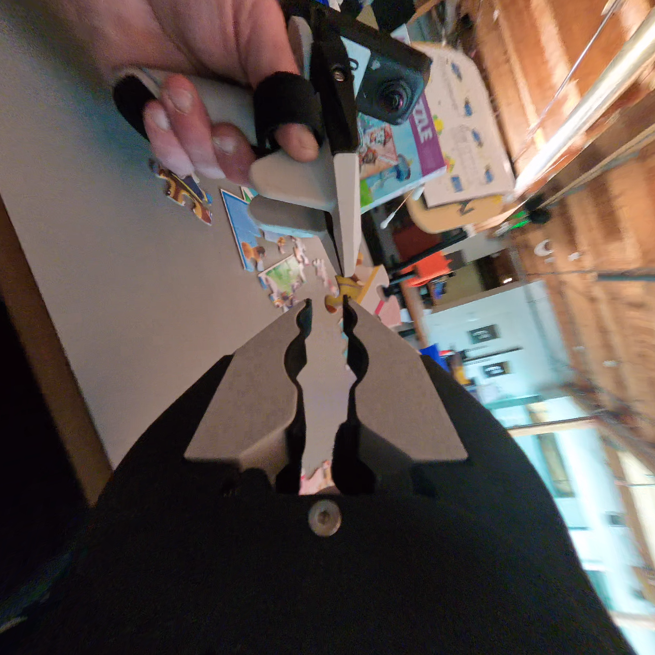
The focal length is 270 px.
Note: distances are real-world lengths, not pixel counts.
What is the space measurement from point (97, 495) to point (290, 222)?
0.555 feet

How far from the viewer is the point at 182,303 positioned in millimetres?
185

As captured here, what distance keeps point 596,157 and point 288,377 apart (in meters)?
4.147

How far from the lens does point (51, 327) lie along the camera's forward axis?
0.402 ft

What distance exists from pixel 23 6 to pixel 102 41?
6.0 cm

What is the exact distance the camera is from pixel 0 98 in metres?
0.128

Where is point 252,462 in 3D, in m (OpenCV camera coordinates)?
(-0.017, 0.031, 0.064)

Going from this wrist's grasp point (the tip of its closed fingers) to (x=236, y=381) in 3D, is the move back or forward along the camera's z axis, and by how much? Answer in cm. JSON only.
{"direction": "back", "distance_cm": 6.9}

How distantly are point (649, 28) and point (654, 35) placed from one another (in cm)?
6.3

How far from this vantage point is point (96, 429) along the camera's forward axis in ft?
0.408

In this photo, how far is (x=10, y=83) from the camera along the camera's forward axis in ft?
0.437

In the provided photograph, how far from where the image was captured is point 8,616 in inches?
4.00

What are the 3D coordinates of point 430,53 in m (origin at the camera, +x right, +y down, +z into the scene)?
(0.186, -0.496, 0.497)

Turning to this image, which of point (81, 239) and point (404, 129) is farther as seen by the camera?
point (404, 129)

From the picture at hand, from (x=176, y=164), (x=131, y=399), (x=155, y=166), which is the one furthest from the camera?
(x=155, y=166)

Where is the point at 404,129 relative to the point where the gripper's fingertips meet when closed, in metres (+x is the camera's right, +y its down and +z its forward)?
(0.105, -0.258, 0.226)

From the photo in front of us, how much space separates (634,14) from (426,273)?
10.984 ft

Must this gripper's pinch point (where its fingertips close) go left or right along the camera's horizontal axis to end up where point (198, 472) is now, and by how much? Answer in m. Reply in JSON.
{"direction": "left", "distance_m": 0.029}

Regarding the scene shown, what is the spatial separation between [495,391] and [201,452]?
17.377 feet

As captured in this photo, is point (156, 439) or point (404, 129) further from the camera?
point (404, 129)

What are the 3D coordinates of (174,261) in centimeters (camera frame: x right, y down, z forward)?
(-10.5, -4.6, 18.9)

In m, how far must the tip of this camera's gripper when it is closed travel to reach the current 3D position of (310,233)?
0.052

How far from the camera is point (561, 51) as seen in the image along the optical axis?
3513mm

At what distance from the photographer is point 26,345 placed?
0.114 m

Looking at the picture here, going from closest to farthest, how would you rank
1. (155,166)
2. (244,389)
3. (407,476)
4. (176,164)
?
(407,476) < (244,389) < (176,164) < (155,166)

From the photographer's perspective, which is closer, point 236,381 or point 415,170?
point 236,381

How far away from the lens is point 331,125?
0.478 ft
